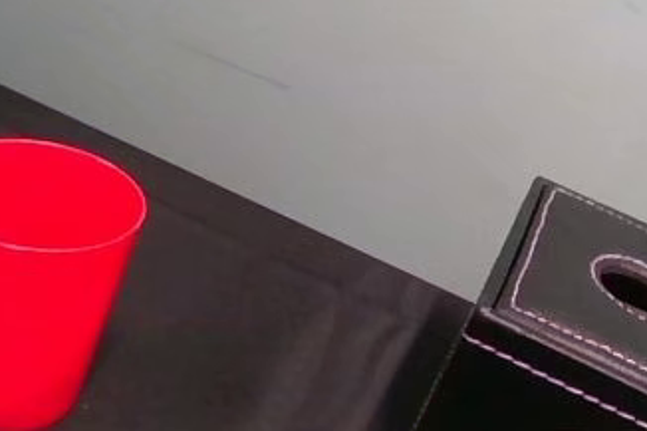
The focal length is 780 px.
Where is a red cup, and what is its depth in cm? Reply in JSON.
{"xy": [36, 221], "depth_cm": 27.2}
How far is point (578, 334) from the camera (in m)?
0.232
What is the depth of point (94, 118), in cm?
79.4
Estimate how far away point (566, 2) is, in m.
0.618
